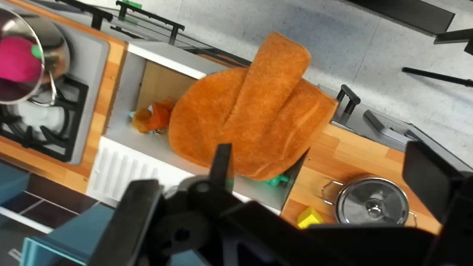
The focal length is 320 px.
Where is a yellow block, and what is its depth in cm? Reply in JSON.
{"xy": [309, 217], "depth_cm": 49.7}
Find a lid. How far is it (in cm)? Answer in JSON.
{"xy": [373, 202], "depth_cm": 49.3}
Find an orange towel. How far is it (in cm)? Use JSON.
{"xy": [254, 107], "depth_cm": 46.1}
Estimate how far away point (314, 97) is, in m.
0.503
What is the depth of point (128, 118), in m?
0.592
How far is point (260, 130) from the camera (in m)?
0.464
